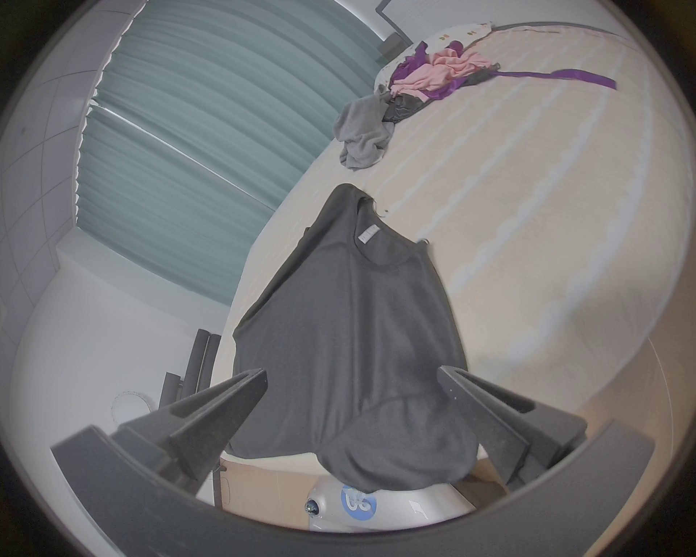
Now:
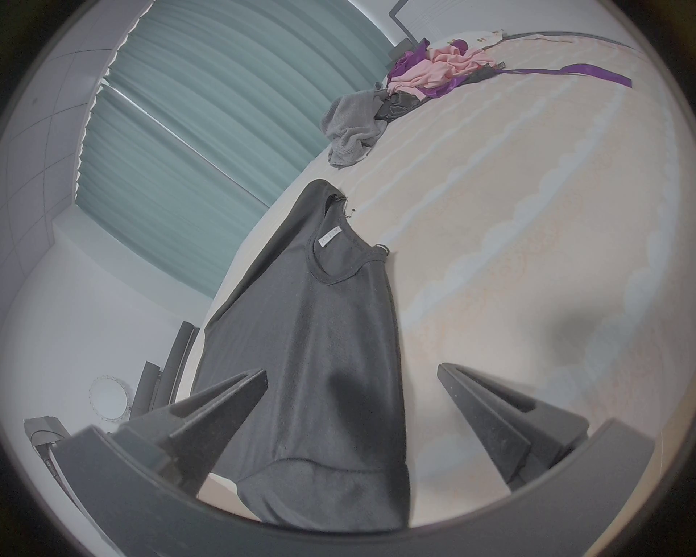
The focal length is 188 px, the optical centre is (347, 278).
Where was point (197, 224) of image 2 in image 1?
[204, 233]
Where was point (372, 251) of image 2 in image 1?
[417, 245]
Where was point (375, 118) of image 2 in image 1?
[383, 120]
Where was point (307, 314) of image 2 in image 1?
[366, 297]
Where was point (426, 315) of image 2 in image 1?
[465, 284]
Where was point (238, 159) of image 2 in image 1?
[239, 165]
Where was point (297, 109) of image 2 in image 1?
[294, 111]
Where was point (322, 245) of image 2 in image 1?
[364, 241]
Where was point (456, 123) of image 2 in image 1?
[463, 131]
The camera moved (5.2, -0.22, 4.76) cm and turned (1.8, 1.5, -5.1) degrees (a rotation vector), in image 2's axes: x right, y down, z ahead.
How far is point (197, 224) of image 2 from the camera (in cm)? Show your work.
Same point in image 1: (204, 233)
Lens distortion: too large to triangulate
Depth by eye ≈ 158.7 cm
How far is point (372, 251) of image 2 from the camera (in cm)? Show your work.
Same point in image 1: (417, 245)
Lens distortion: small
Corrected for the turn = (417, 245) rotated by (-1.8, -1.5, 5.1) degrees = (414, 257)
Disparity in x = 414 - 372 = 42 px
Pixels from centre = 414 - 347 = 67 px
Depth = (focal length × move right - pixels from centre × move ahead) / disparity = (188 × 5.2 - 67 × 4.76) / 42 = (977.6 - 318.92) / 42 = 658.68 / 42 = 15.7 cm
